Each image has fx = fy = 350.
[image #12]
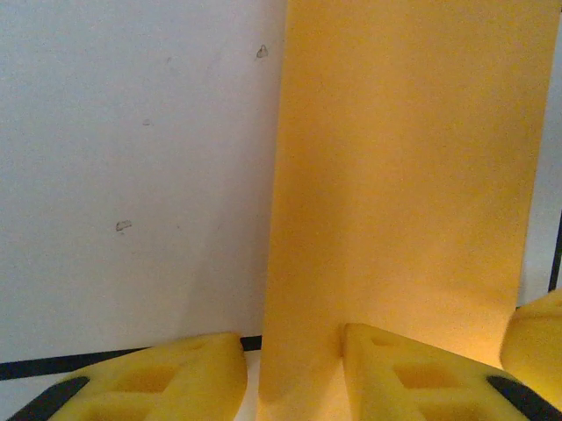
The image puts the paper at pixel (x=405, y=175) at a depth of 0.088 m.
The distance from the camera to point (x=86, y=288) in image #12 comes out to 0.072 m.
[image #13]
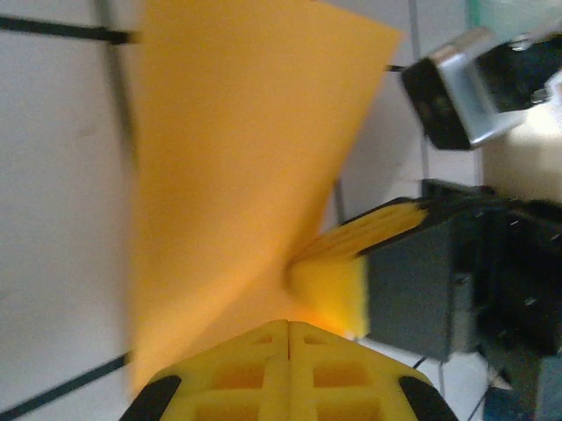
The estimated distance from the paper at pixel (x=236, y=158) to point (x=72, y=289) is 0.072 m.
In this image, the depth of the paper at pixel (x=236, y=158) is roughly 0.137 m.
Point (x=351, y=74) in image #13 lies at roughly 0.185 m from the camera.
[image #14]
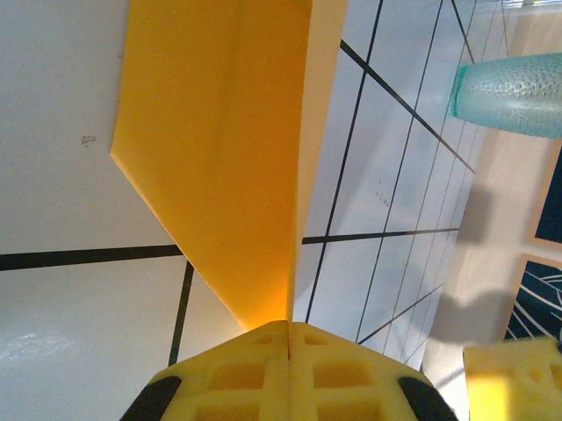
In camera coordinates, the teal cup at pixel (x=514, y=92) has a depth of 0.315 m.
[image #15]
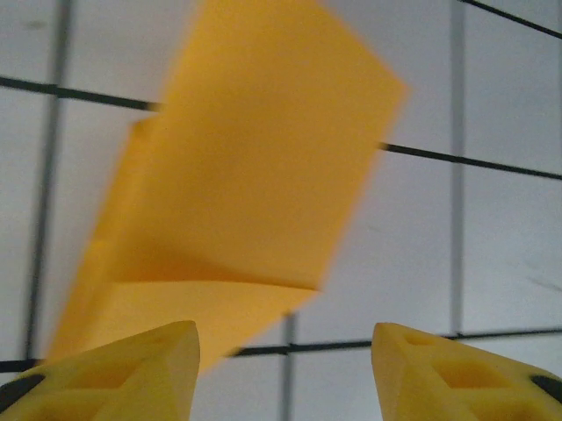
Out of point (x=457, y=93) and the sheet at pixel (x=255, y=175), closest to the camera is the sheet at pixel (x=255, y=175).
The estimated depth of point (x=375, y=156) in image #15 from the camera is 0.179 m.
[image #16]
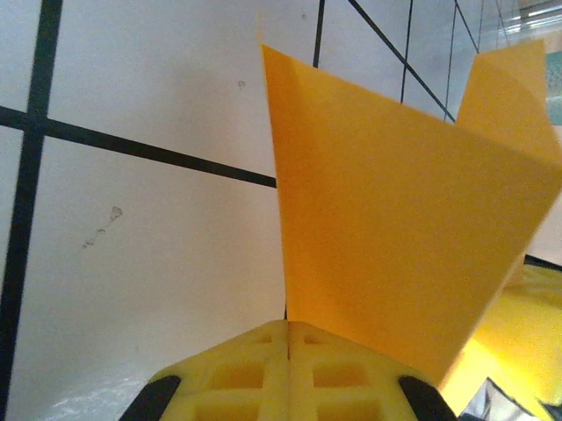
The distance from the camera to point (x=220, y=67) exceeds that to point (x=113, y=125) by 0.025 m.
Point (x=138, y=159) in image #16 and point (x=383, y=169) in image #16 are 0.067 m apart.
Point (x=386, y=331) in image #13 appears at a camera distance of 0.132 m.
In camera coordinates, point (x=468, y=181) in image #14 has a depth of 0.559 m.
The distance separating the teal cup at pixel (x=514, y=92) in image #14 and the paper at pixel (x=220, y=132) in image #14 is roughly 0.318 m.
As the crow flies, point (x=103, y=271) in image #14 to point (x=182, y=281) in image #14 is 0.031 m.
